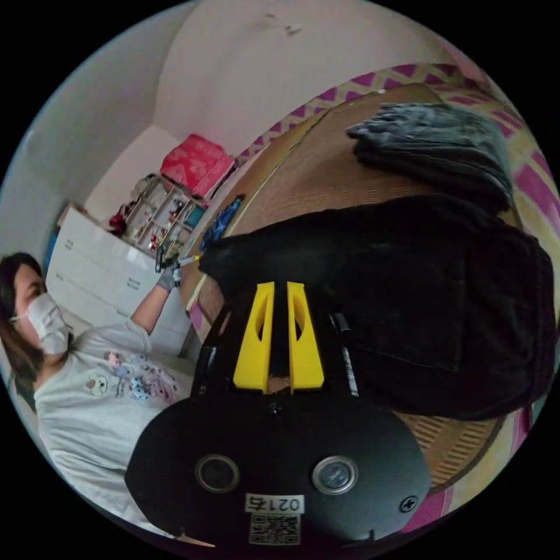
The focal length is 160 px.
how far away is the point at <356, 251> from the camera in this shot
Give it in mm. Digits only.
277
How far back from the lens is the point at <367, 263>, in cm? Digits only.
25.3
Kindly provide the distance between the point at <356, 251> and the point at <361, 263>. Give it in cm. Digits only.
2.9
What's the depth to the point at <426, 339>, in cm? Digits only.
14.9
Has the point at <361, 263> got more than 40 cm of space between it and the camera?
nope
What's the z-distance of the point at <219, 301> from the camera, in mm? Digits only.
588
